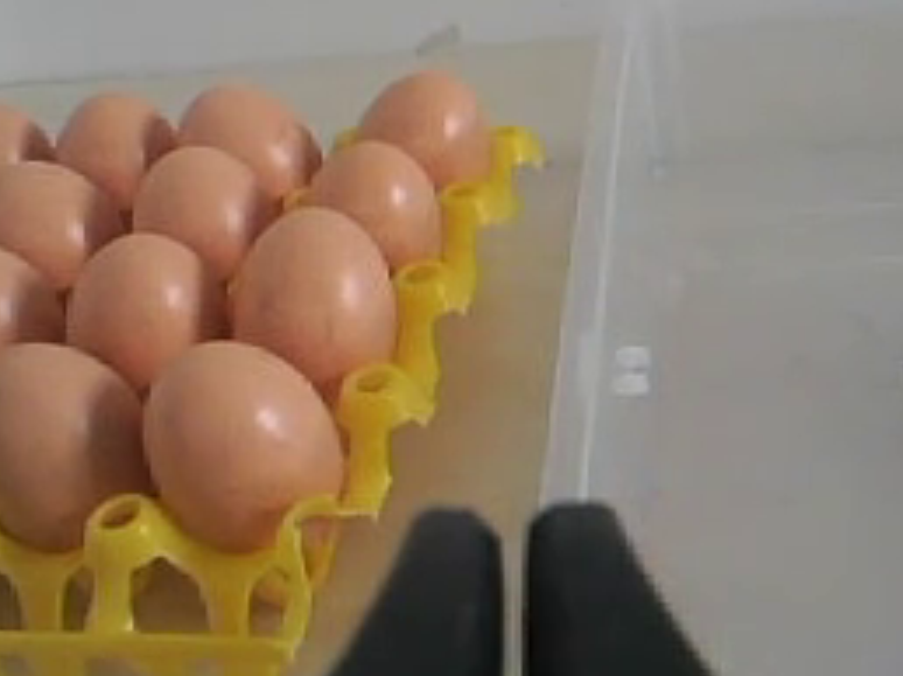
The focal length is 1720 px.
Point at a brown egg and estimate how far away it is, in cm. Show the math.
Pixel: (239, 439)
Edge pixels: (176, 359), (286, 513)
Span in the image = √((286 − 176)² + (513 − 359)²) = 189 px
Actual span ≈ 4.6 cm
Depth = focal length × actual span ÷ span in the image = 1720 × 4.6 ÷ 189 = 41.9 cm
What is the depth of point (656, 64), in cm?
60.6
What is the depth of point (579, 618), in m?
0.099
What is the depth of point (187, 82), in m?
0.752
